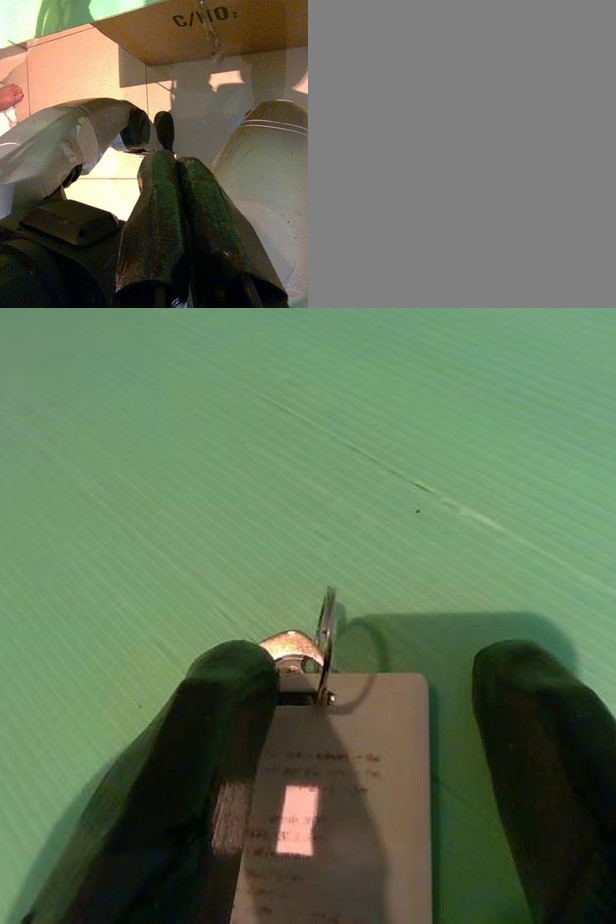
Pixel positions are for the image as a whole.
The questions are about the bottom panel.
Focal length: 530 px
Let me know the depth of pixel 485,439. Give it in cm.

12.5 cm

How far is the keys at 325,746 from where the picture was taken? Give it in cm.

9.9 cm

depth of pixel 195,415
Give it in cm.

15.5 cm

Estimate the distance from the camera to pixel 498,330. Give it in cm.

13.4 cm

Could you work out the distance between the keys at 325,746 and pixel 77,346? Give it in cm.

16.6 cm

Estimate how far from the lens pixel 8,349 is. Give it in cm.

19.7 cm

